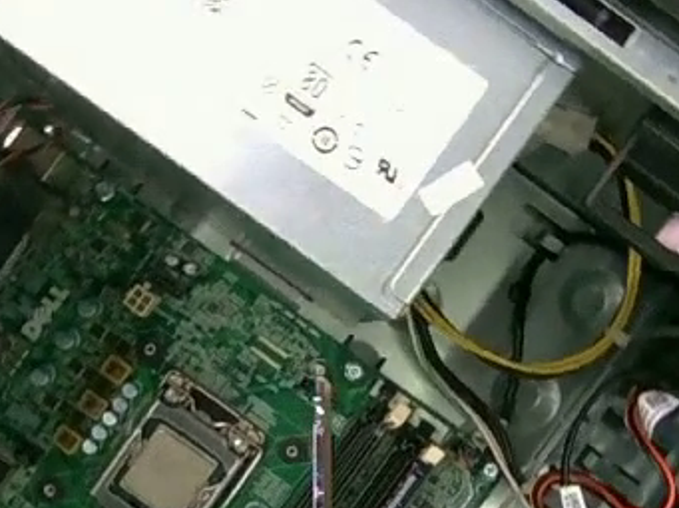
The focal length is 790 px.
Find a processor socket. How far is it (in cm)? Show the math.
Location: (190, 453)
Endpoints: (132, 437), (225, 499)
Size in pixels = √((225 - 132)² + (499 - 437)²) = 112 px
True size ≈ 4.7 cm
Depth = focal length · true size / size in pixels = 790 · 4.7 / 112 = 33.2 cm
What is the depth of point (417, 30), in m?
0.195
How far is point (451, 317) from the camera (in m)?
0.347
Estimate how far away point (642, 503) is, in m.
0.342
